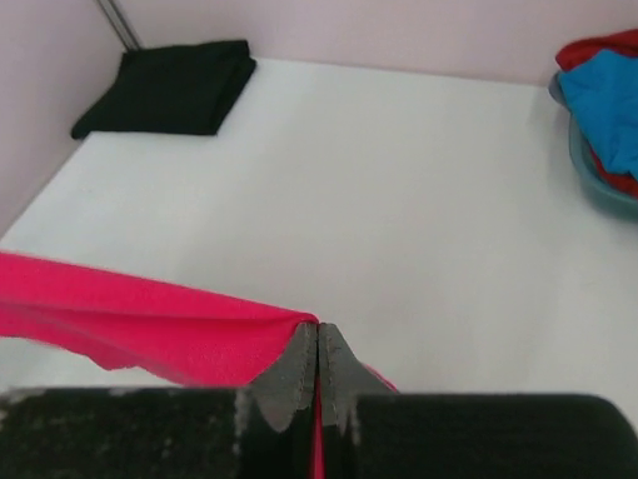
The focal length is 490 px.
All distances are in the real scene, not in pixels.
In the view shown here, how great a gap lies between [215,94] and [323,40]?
213mm

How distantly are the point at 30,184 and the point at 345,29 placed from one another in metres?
0.64

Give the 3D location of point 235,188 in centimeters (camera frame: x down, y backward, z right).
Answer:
(-7.8, -72.1, -12.8)

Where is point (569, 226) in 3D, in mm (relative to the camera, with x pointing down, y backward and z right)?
(-15, -569, 311)

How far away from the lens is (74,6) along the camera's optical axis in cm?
85.9

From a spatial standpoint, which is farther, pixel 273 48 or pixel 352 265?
pixel 273 48

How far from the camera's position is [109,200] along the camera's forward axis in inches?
30.32

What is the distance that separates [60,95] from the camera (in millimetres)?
876

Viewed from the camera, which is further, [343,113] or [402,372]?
[343,113]

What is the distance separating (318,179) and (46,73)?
55.8 centimetres

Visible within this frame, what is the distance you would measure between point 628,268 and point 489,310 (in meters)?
0.17

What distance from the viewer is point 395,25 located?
74.1 cm

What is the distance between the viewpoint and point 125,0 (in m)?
0.93

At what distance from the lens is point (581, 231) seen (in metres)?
0.56

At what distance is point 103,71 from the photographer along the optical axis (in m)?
0.95

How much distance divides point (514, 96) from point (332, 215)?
0.33 metres

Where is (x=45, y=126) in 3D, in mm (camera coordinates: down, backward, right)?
(-210, -862, -511)

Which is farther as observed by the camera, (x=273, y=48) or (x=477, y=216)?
(x=273, y=48)

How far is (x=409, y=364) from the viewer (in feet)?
1.73

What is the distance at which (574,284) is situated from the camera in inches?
20.93

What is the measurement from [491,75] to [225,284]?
53.4cm
